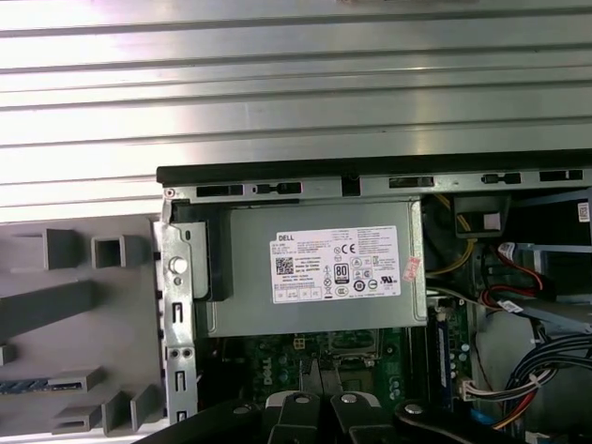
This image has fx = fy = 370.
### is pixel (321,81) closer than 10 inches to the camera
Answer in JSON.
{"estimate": false}

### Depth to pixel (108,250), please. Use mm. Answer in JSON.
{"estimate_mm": 348}

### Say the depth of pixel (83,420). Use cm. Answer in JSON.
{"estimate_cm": 34.1}

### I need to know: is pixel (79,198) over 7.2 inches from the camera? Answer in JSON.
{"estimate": true}

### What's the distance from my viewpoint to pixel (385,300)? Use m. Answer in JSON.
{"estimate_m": 0.224}

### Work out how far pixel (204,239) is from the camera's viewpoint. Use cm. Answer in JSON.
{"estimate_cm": 21.1}

